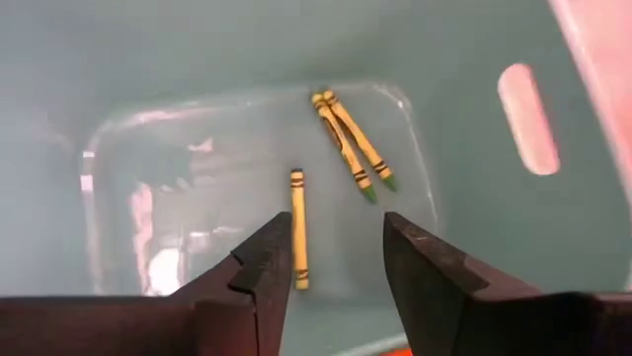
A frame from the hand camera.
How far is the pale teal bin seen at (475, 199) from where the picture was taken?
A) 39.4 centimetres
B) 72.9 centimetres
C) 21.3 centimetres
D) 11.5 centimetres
C
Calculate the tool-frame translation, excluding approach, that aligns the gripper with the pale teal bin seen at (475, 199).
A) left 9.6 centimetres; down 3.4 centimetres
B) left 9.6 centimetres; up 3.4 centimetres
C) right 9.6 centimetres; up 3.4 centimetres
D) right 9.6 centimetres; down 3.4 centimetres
D
